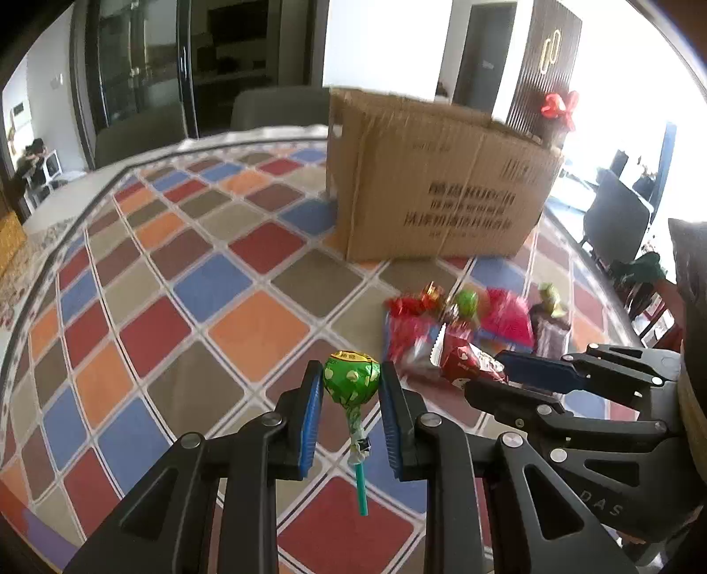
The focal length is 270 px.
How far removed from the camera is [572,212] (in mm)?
2208

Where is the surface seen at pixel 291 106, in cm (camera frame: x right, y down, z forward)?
(-15.3, -50.3, 56.3)

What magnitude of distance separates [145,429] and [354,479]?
0.160 m

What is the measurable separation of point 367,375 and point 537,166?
0.843 ft

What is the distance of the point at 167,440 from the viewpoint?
14.6 cm

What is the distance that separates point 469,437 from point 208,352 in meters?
0.196

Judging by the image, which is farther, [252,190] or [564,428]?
[252,190]

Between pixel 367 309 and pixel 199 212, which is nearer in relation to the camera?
pixel 367 309

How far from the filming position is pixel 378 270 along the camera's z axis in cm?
26.9

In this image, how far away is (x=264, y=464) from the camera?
61 millimetres

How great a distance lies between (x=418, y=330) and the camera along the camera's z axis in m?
0.209

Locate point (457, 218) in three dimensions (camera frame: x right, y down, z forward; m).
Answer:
(0.104, -0.080, 0.242)

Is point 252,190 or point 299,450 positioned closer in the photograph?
point 299,450

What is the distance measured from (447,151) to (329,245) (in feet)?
0.507

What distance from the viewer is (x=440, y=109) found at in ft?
0.889

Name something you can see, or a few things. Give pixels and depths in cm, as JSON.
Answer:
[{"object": "green lollipop", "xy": [352, 379], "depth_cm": 10.5}]

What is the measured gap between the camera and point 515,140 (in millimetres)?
176

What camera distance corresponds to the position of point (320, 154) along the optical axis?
17.92 inches
